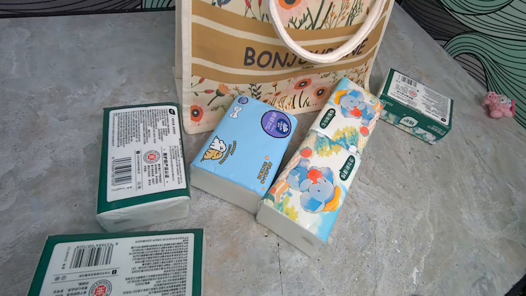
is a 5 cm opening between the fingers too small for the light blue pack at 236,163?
Yes
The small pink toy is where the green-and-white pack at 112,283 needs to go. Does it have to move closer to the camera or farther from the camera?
farther
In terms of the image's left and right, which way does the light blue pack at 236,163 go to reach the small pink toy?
right
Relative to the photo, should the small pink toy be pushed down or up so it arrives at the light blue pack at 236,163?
down
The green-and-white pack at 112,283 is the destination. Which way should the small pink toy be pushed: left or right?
left
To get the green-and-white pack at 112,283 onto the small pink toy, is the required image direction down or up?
up
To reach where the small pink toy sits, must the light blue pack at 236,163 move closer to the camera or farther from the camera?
farther
